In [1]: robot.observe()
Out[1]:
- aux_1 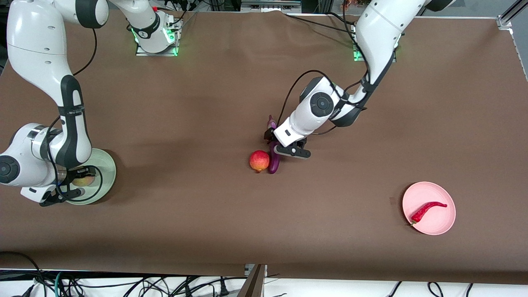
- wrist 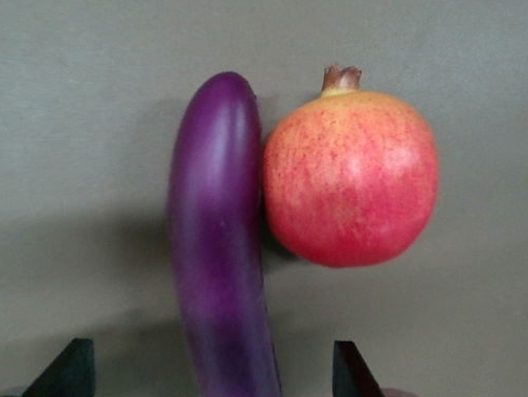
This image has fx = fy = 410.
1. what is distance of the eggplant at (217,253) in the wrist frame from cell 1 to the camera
approximately 6.6 inches
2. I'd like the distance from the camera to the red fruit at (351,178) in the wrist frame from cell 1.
approximately 5.9 inches
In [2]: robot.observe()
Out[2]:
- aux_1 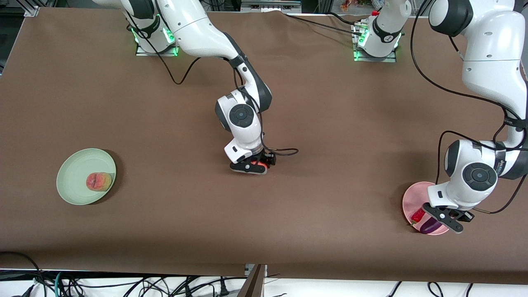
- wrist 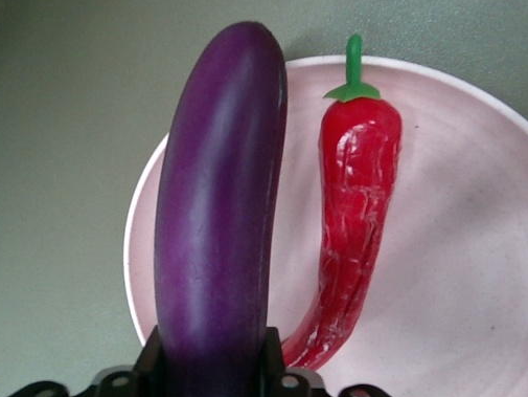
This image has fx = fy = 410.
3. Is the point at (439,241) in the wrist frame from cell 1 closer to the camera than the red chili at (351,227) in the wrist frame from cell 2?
no
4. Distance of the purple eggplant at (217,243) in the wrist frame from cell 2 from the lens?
approximately 4.4 inches
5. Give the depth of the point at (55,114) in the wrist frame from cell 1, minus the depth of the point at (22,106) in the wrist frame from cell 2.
-2.4 inches
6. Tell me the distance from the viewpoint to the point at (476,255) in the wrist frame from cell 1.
approximately 10.2 inches
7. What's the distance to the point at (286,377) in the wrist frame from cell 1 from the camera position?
approximately 8.6 inches
